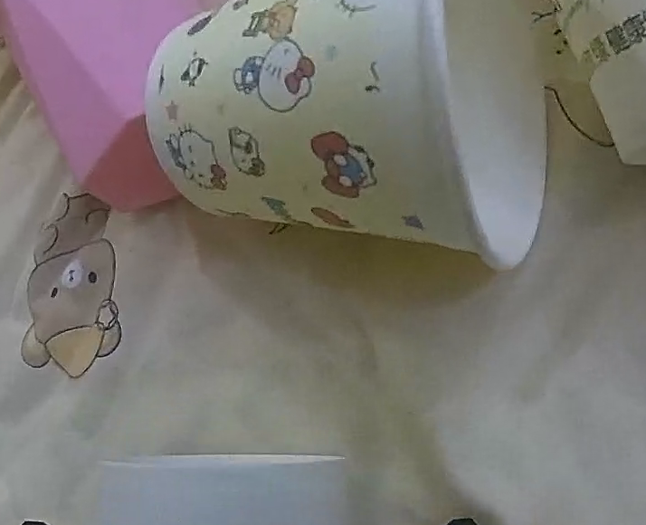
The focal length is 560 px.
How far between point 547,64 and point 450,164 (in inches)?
2.75

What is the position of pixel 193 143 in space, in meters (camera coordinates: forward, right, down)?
(0.109, -0.025, -0.025)

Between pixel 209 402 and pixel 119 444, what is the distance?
0.036 m

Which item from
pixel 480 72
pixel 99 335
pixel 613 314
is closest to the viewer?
pixel 480 72

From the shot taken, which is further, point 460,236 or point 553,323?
point 553,323

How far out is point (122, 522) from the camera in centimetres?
8.4

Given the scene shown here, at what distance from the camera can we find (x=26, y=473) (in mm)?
168

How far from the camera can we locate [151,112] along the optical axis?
11.4 cm

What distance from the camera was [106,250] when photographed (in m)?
0.175

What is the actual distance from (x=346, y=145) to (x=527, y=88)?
0.053m

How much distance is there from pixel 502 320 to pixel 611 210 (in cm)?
3.8

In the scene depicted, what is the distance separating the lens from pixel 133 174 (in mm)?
137

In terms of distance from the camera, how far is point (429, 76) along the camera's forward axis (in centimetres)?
7.4

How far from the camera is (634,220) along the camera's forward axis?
0.381ft

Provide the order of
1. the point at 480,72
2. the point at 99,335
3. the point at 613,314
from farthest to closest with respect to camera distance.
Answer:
the point at 99,335, the point at 613,314, the point at 480,72

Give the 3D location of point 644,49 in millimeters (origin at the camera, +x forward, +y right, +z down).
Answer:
(82, 57, -40)

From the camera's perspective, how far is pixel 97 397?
0.163 meters

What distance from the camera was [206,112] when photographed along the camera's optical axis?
103 mm

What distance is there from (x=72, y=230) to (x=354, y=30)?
14.1 cm

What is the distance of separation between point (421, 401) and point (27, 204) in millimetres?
166

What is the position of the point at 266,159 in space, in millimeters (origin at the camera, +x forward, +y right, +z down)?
(100, -10, -19)

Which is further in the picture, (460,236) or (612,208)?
(612,208)

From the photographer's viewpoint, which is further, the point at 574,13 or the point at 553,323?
the point at 553,323
